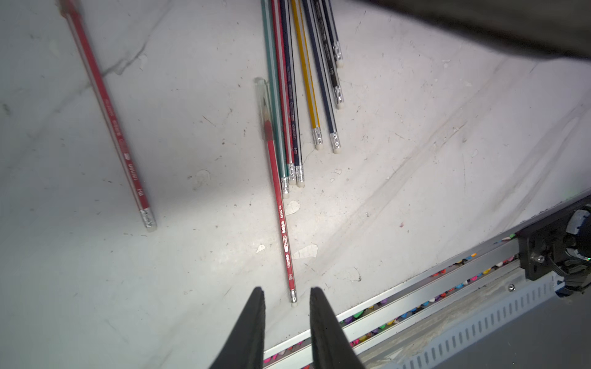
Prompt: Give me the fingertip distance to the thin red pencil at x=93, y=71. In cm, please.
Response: Distance from the claw tips to the thin red pencil at x=93, y=71 is estimated at 20.1 cm.

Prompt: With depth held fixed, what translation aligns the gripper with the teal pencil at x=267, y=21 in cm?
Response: To line the gripper up with the teal pencil at x=267, y=21, it should move 1.9 cm to the left and 12.2 cm up.

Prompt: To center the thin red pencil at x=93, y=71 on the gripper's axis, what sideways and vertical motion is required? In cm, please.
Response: The in-plane displacement from the gripper axis to the thin red pencil at x=93, y=71 amounts to 14.5 cm to the left and 8.7 cm up.

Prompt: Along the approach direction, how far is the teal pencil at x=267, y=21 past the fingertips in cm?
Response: The forward distance from the fingertips along the approach axis to the teal pencil at x=267, y=21 is 15.1 cm.

